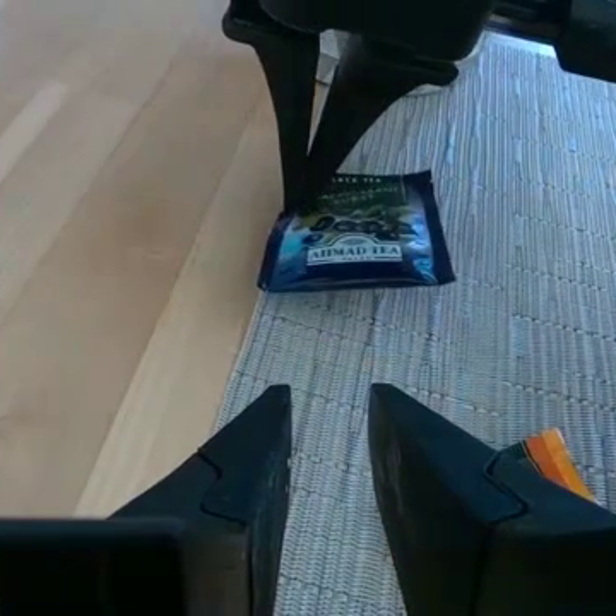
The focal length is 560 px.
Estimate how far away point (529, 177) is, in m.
0.257
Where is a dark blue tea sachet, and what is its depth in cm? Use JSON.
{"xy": [356, 240], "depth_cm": 21.1}
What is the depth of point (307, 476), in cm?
16.3
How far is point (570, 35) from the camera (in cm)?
16.5
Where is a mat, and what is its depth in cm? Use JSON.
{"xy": [553, 223], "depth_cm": 23.9}
